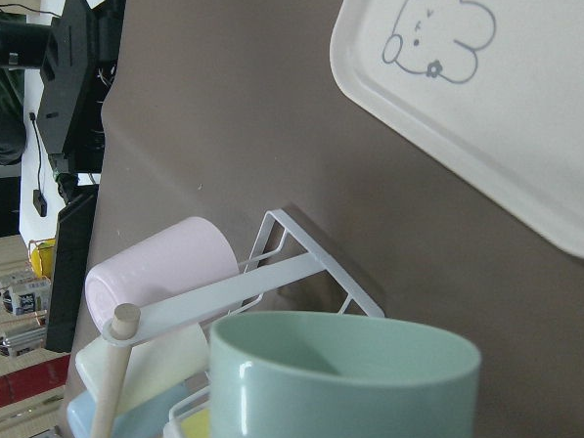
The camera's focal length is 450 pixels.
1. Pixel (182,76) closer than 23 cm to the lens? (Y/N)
N
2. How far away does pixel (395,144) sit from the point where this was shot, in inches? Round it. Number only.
12
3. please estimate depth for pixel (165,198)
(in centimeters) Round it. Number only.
54
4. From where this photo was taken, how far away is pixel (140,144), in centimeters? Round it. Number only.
56
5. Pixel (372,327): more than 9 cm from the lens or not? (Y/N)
Y
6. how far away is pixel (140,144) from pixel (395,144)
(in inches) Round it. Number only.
14
